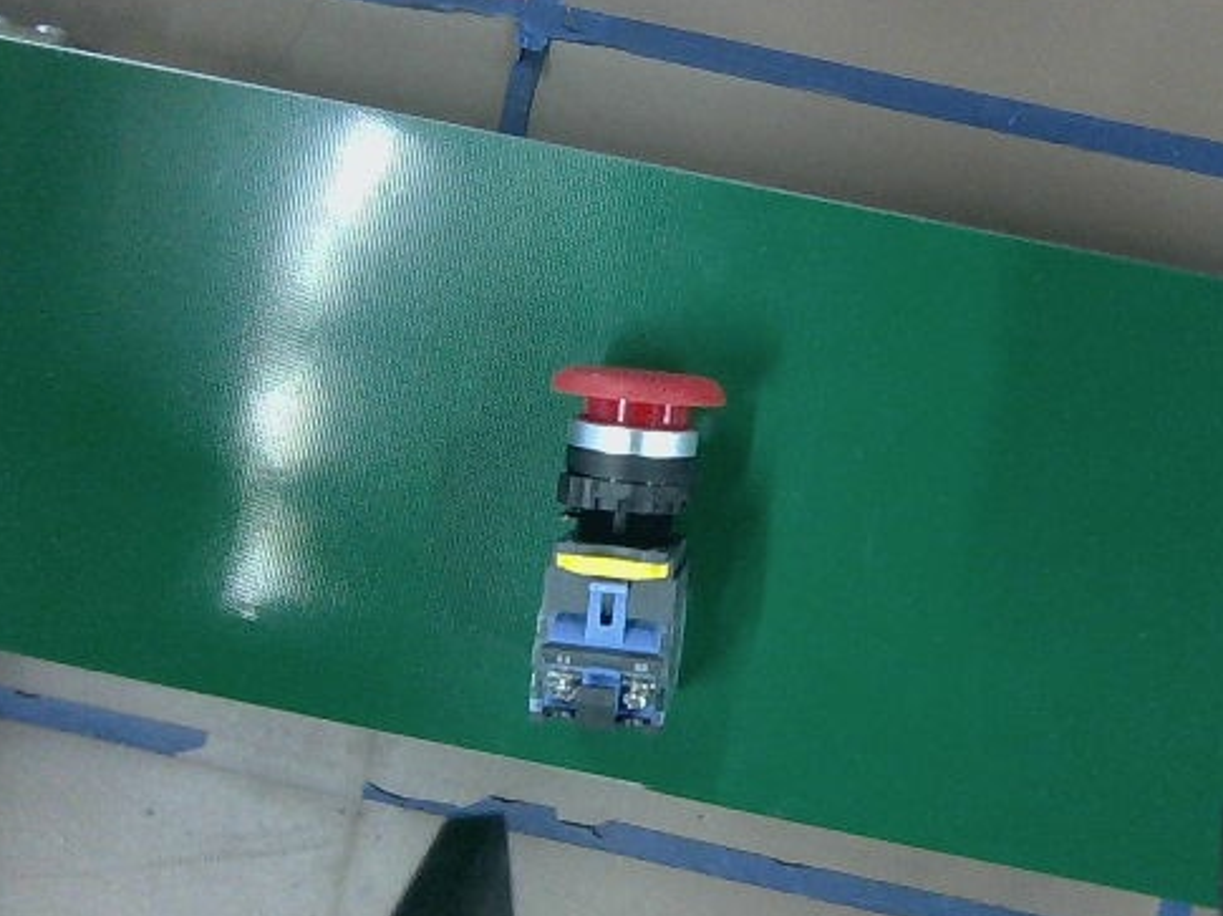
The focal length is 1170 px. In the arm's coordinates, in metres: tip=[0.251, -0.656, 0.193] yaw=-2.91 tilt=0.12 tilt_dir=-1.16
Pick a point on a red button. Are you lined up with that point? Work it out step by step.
Red button: at (626, 551)
Going straight down, the gripper lands at: (836, 656)
Error right in the image ≈ -0.048 m
Error up in the image ≈ 0.029 m
Image right, in the arm's axes = (cos(yaw), sin(yaw)) = (cos(-2.91), sin(-2.91)) = (-0.973, -0.230)
Image up, in the arm's axes = (-sin(yaw), cos(yaw)) = (0.230, -0.973)
Move = error right × image right + error up × image up = -0.048 × (-0.973, -0.230) + 0.029 × (0.230, -0.973) = (0.053, -0.017) m
Target = tip + move = (0.251, -0.656) + (0.053, -0.017) = (0.304, -0.673) m
Distance to move = √(0.053² + (-0.017)²) = 0.056 m
Lined up (within 0.02 m)? 0.056 ≥ 0.02, so no
